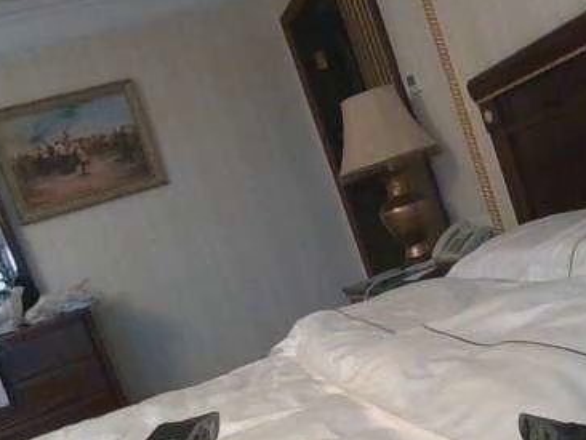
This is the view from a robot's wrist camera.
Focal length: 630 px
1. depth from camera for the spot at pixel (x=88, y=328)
3.044 m
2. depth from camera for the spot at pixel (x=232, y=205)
3.788 m
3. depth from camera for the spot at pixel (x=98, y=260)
3.567 m
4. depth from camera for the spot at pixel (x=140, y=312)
3.588 m
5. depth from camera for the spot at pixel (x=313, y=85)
3.858 m
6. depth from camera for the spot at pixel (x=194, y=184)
3.743 m
